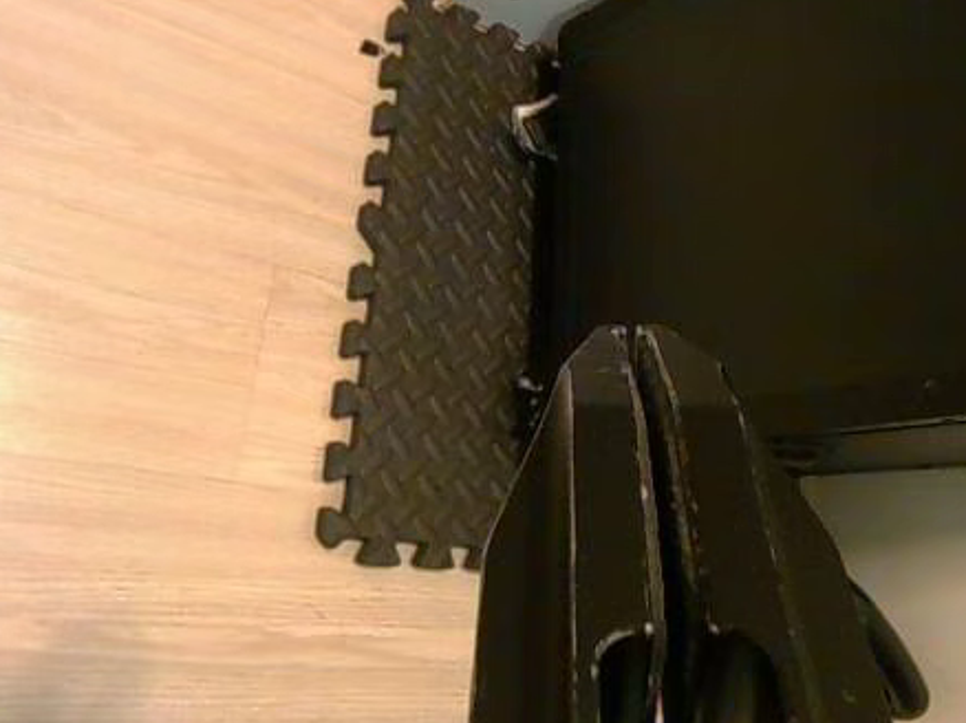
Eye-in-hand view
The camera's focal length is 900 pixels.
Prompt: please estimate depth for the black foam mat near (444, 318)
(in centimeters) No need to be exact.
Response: 86 centimeters

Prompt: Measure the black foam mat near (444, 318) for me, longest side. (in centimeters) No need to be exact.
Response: 56 centimeters

